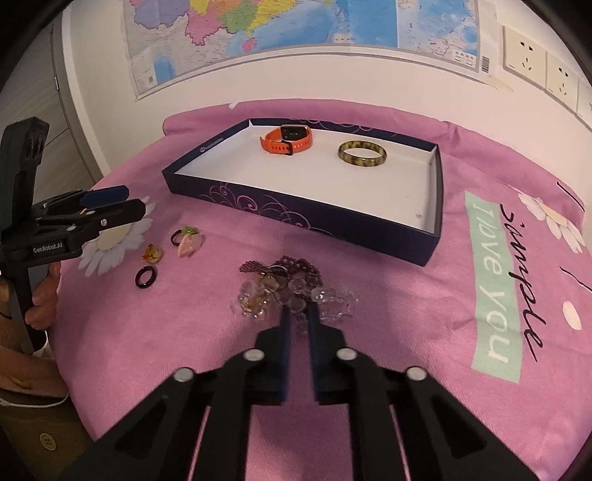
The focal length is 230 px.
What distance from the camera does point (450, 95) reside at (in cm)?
22.9

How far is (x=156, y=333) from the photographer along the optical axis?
133 millimetres

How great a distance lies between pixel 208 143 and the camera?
0.281 m

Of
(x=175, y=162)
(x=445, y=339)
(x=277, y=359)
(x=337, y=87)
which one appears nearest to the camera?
(x=277, y=359)

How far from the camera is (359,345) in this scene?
120mm

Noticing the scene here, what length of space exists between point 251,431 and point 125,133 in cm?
110.3

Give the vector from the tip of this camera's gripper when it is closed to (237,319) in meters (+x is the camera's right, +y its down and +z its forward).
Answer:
(-0.040, 0.004, 0.009)

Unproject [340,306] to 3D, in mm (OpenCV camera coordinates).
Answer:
(27, 31, 136)

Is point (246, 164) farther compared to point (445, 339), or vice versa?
point (246, 164)

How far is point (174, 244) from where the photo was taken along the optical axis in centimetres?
18.7

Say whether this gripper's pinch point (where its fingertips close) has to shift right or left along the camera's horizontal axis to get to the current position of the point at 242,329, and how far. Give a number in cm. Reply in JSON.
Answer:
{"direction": "left", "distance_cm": 3.6}

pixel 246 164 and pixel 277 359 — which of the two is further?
pixel 246 164

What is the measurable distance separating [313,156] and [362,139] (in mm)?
77

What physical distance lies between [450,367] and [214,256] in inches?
7.34

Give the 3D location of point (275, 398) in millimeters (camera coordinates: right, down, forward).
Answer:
(-7, 47, 65)

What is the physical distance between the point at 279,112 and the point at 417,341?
0.431 meters

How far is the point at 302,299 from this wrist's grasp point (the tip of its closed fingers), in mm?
12

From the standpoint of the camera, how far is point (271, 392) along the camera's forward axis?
64mm

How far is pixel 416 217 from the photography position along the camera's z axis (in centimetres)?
18.4

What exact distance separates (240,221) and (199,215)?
0.168 ft

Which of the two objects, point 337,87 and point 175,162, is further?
point 337,87

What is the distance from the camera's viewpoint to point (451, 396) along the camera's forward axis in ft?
0.164

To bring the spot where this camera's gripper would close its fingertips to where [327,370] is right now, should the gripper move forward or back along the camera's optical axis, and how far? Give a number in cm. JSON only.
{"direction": "back", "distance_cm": 5.6}

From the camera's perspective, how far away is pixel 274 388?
0.214ft

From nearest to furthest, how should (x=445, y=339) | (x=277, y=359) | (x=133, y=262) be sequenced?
(x=277, y=359)
(x=445, y=339)
(x=133, y=262)

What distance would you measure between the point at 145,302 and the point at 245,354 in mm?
127

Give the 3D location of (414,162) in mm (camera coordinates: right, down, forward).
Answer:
(153, -122, 248)
